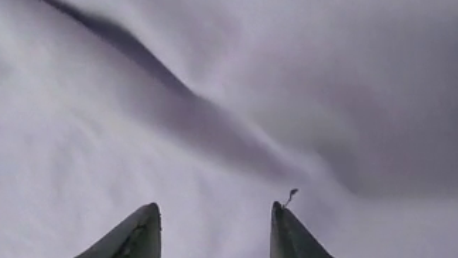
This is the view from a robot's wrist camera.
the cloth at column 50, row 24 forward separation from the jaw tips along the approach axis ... 4.8 cm
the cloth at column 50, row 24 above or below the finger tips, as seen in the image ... above
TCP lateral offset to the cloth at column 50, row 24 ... left by 4.8 cm
